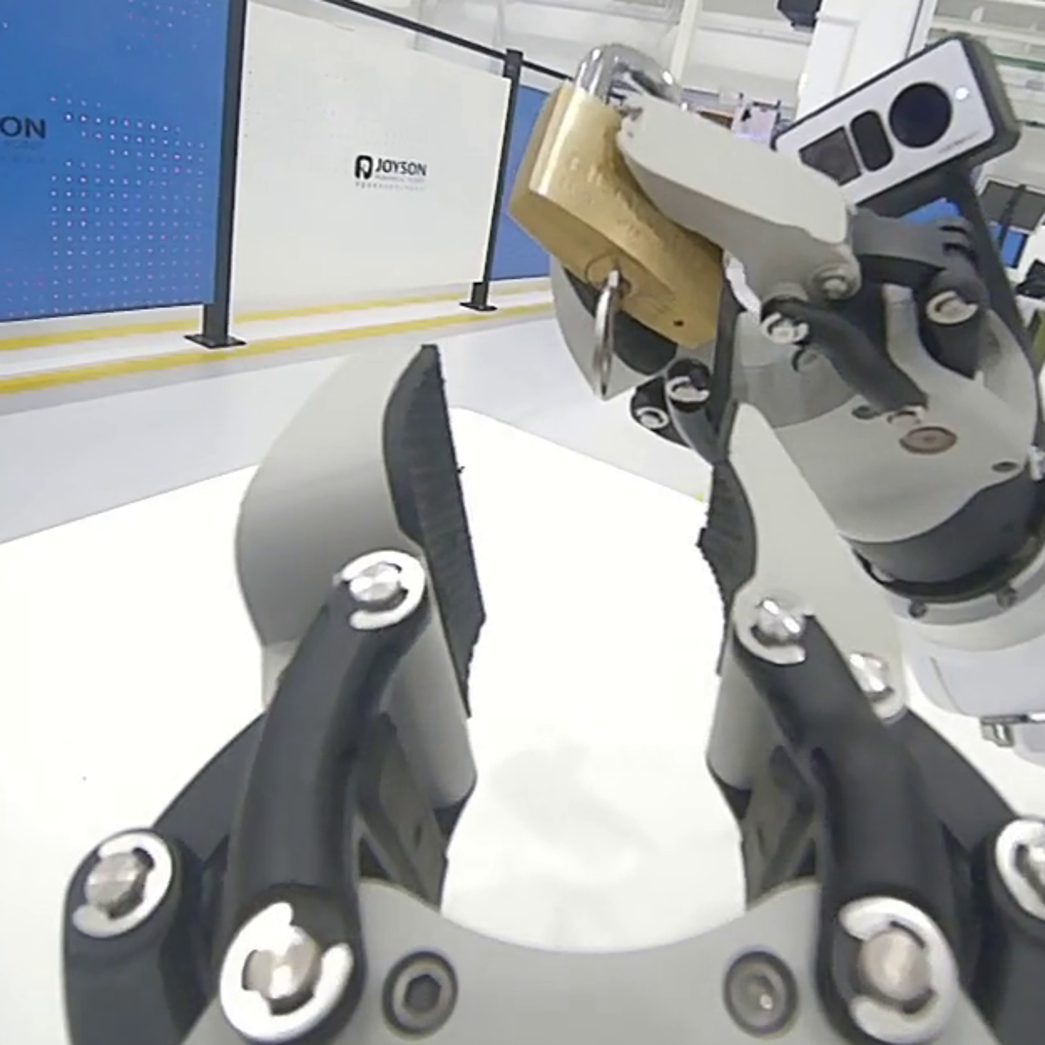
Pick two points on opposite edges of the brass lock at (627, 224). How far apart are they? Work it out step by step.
Real size ≈ 4.7 cm
Edges: (534, 131), (716, 313)
Size in the image = √((716 − 534)² + (313 − 131)²) = 257 px
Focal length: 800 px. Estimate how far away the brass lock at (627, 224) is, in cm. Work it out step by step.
Distance from the camera = focal length × real size ÷ size in the image = 800 × 4.7 ÷ 257 = 14.6 cm
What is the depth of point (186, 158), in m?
2.312
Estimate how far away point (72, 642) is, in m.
0.385
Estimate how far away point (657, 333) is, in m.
0.163
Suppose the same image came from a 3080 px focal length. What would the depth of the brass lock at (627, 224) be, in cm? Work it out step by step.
Distance from the camera = focal length × real size ÷ size in the image = 3080 × 4.7 ÷ 257 = 56.3 cm
